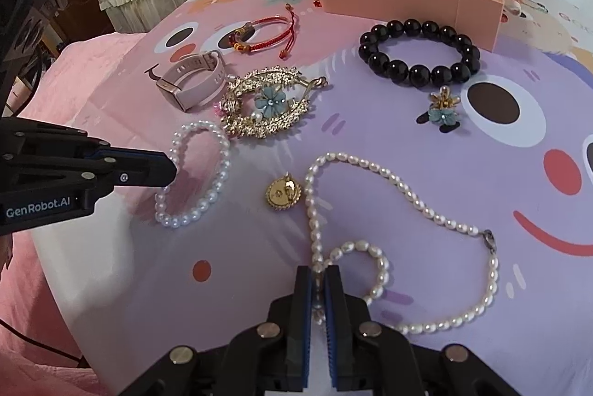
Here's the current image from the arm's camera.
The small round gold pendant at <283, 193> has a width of 2 centimetres.
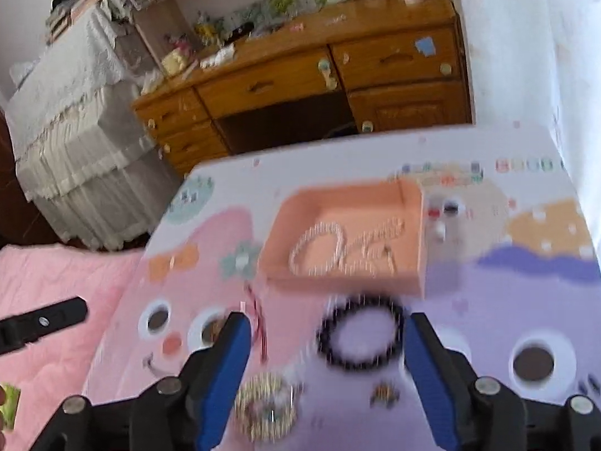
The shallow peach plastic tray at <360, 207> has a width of 18 centimetres.
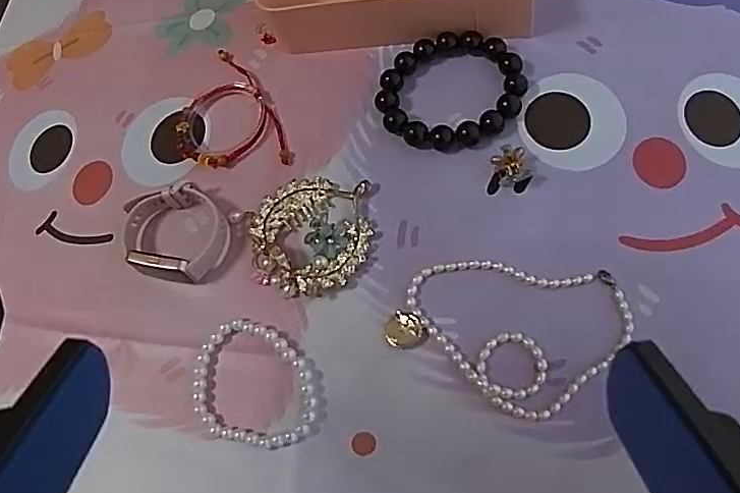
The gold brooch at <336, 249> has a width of 7 centimetres.
